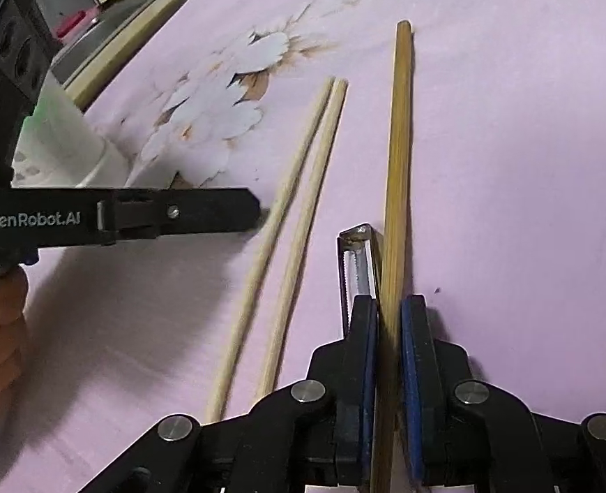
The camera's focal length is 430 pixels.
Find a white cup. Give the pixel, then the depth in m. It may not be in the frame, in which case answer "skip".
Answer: (66, 143), 0.234 meters
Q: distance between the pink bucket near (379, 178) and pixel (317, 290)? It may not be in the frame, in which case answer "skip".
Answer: skip
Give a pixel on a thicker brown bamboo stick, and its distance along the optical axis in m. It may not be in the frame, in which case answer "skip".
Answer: (397, 163), 0.158 meters
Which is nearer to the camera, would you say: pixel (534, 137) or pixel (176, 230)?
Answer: Pixel (534, 137).
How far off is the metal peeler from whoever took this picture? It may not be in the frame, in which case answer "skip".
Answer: About 0.145 meters.
